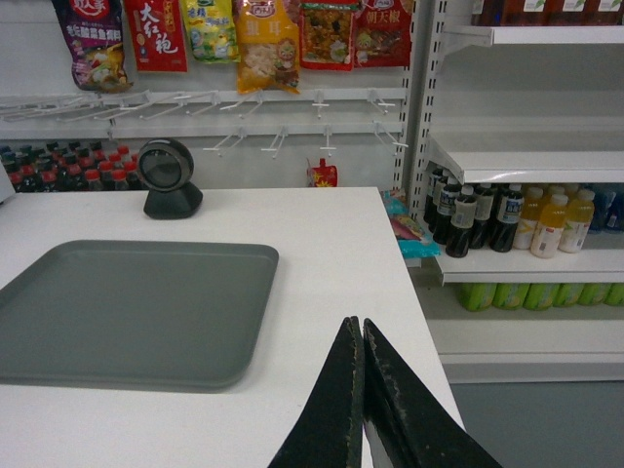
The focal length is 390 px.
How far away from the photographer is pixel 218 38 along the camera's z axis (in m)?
1.011

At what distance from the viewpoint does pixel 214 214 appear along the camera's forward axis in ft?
2.287

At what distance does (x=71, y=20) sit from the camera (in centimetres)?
98.8

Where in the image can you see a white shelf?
[527, 156]

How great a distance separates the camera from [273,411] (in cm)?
35.6

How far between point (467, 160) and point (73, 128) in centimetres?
112.9

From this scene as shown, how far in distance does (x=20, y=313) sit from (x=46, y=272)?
0.088 meters

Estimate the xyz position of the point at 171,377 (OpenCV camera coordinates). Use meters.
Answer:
(-0.149, 0.137, 0.388)

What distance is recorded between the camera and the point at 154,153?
2.124 ft

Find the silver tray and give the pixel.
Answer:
(127,307)

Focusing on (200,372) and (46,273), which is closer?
(200,372)

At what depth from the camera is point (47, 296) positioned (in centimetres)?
50.0

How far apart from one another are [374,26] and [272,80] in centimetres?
30.2

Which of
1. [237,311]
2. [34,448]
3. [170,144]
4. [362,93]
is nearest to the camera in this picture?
[34,448]

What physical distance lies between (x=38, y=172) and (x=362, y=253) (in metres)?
0.968

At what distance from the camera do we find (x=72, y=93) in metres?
1.108

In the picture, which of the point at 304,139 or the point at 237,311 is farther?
the point at 304,139

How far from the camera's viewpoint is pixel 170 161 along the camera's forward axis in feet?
2.139

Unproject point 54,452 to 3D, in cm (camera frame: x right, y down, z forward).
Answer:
(-22.5, 18.1, 32.9)
